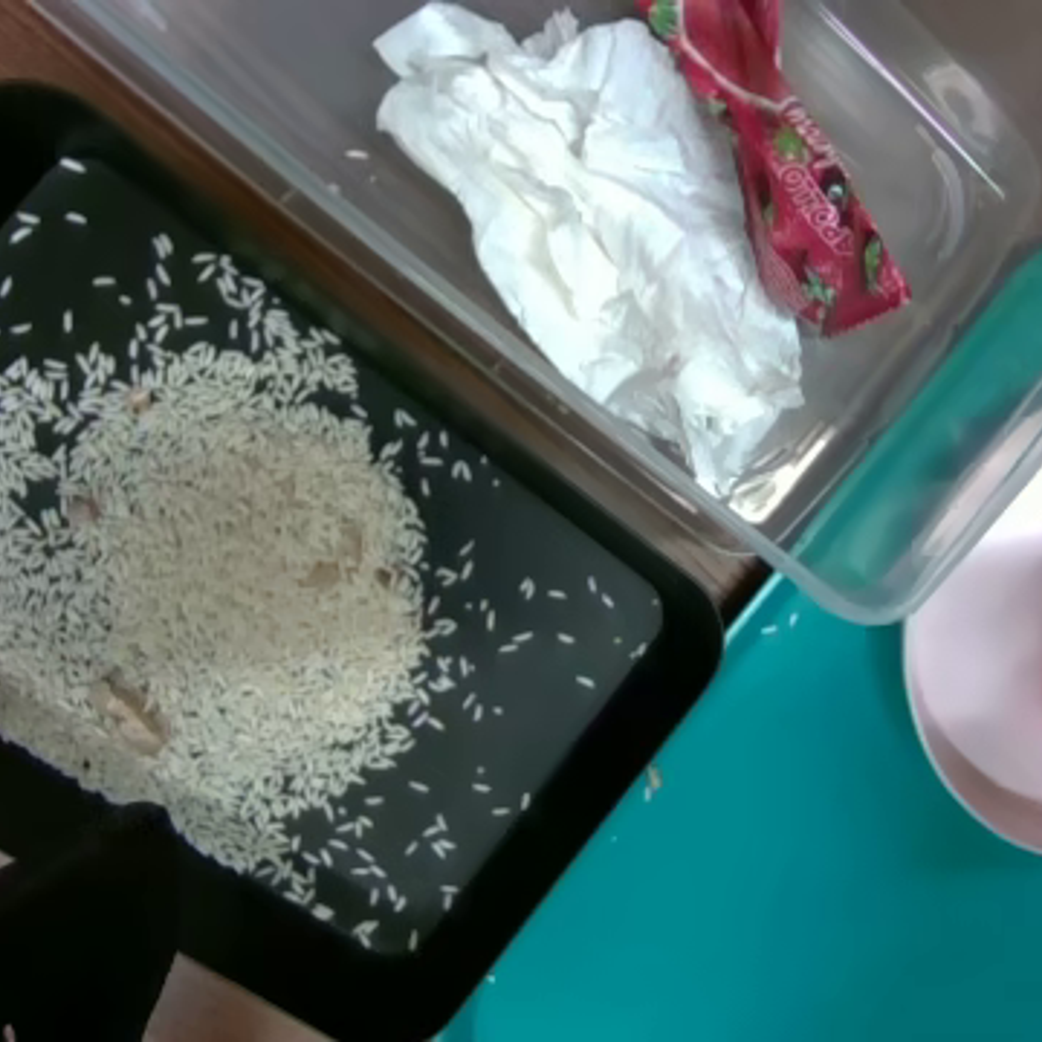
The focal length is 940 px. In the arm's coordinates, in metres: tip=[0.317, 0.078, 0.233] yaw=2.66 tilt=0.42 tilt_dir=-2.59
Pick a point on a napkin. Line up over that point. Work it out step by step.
Napkin: pixel (609, 235)
Going straight down, the gripper lands at: (482, 553)
Offset right in the picture ≈ 0.038 m
Offset up in the picture ≈ 0.104 m
Picture right, in the arm's axes = (cos(yaw), sin(yaw)) = (cos(2.66), sin(2.66)) = (-0.886, 0.463)
Picture up, in the arm's axes = (-sin(yaw), cos(yaw)) = (-0.463, -0.886)
Move = offset right · picture right + offset up · picture up = 0.038 · (-0.886, 0.463) + 0.104 · (-0.463, -0.886) = (-0.082, -0.075) m
Goal = tip + move = (0.317, 0.078) + (-0.082, -0.075) = (0.235, 0.003) m
Distance to move = √((-0.082)² + (-0.075)²) = 0.111 m
Lined up to begin with (within 0.02 m)? 0.111 ≥ 0.02, so no
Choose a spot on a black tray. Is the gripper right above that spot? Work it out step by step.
Black tray: pixel (635, 681)
Going straight down, the gripper lands at: (482, 553)
Offset right in the picture ≈ 0.055 m
Offset up in the picture ≈ -0.048 m
Picture right, in the arm's axes = (cos(yaw), sin(yaw)) = (cos(2.66), sin(2.66)) = (-0.886, 0.463)
Picture up, in the arm's axes = (-sin(yaw), cos(yaw)) = (-0.463, -0.886)
Move = offset right · picture right + offset up · picture up = 0.055 · (-0.886, 0.463) + (-0.048) · (-0.463, -0.886) = (-0.027, 0.068) m
Goal = tip + move = (0.317, 0.078) + (-0.027, 0.068) = (0.290, 0.146) m
Distance to move = √((-0.027)² + 0.068²) = 0.073 m
Lined up (within 0.02 m)? 0.073 ≥ 0.02, so no
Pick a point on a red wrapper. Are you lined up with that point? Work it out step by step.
Red wrapper: pixel (794, 175)
Going straight down, the gripper lands at: (482, 553)
Offset right in the picture ≈ 0.090 m
Offset up in the picture ≈ 0.119 m
Picture right, in the arm's axes = (cos(yaw), sin(yaw)) = (cos(2.66), sin(2.66)) = (-0.886, 0.463)
Picture up, in the arm's axes = (-sin(yaw), cos(yaw)) = (-0.463, -0.886)
Move = offset right · picture right + offset up · picture up = 0.090 · (-0.886, 0.463) + 0.119 · (-0.463, -0.886) = (-0.135, -0.064) m
Goal = tip + move = (0.317, 0.078) + (-0.135, -0.064) = (0.182, 0.014) m
Distance to move = √((-0.135)² + (-0.064)²) = 0.149 m
Lined up (within 0.02 m)? 0.149 ≥ 0.02, so no
